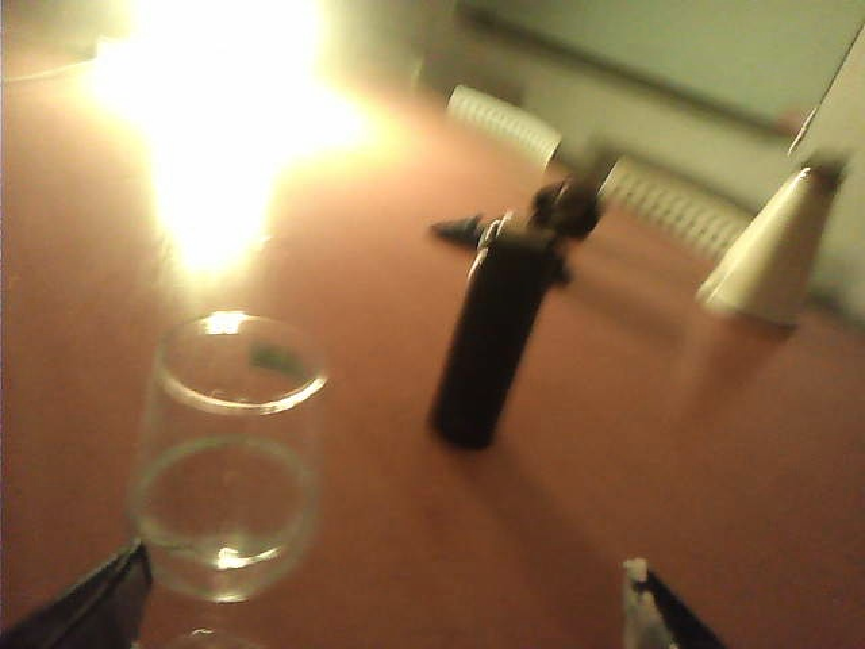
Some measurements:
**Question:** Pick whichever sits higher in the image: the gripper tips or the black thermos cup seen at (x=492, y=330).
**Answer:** The black thermos cup seen at (x=492, y=330).

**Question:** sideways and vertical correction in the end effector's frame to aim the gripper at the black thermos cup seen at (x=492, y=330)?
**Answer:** Right: 4.5 centimeters and down: 16.1 centimeters.

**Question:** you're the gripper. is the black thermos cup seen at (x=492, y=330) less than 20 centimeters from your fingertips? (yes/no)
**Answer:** No.

